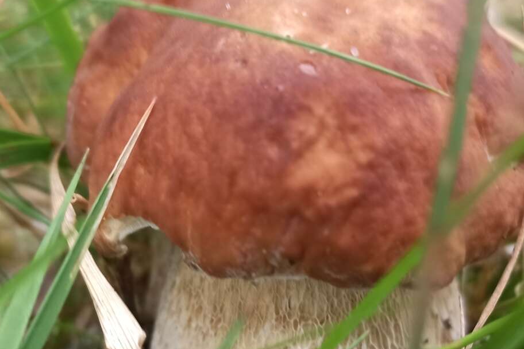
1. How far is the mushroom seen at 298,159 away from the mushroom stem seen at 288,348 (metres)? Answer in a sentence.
Between the mushroom seen at 298,159 and the mushroom stem seen at 288,348, the distance is 0.039 m.
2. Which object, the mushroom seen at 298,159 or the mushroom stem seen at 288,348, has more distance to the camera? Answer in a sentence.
For the mushroom seen at 298,159 versus the mushroom stem seen at 288,348, the deeper object is the mushroom stem.
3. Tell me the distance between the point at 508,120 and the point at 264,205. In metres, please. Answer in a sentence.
As the crow flies, the point at 508,120 to the point at 264,205 is 0.044 m.
